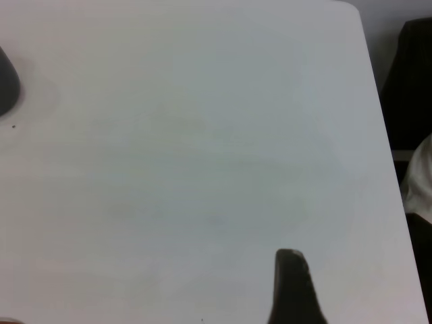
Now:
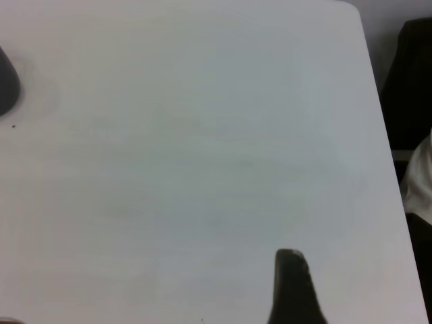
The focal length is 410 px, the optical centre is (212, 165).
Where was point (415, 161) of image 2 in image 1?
[416, 161]
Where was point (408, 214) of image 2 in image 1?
[408, 214]
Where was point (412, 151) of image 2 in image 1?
[412, 151]
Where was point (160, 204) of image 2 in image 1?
[160, 204]
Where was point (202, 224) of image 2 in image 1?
[202, 224]
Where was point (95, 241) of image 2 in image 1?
[95, 241]
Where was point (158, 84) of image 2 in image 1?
[158, 84]
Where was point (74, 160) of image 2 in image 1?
[74, 160]
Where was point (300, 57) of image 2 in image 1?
[300, 57]
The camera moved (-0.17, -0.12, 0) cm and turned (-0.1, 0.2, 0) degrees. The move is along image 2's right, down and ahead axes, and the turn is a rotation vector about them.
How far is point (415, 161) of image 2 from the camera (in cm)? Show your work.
Match in image 1: (416, 161)
Lens distortion: small
With the camera's turn undone = (416, 161) rotated by (0.1, -0.2, 0) degrees = (414, 160)
Parallax in x = 414 - 415 = -1 px, too small to triangulate
Depth by eye ≈ 83.9 cm
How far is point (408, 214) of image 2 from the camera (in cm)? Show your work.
Match in image 1: (408, 214)
Lens distortion: small
With the camera's turn undone = (408, 214) rotated by (0.1, -0.2, 0) degrees = (406, 213)
Parallax in x = 406 - 408 = -2 px, too small to triangulate
Depth by eye ≈ 79.1 cm
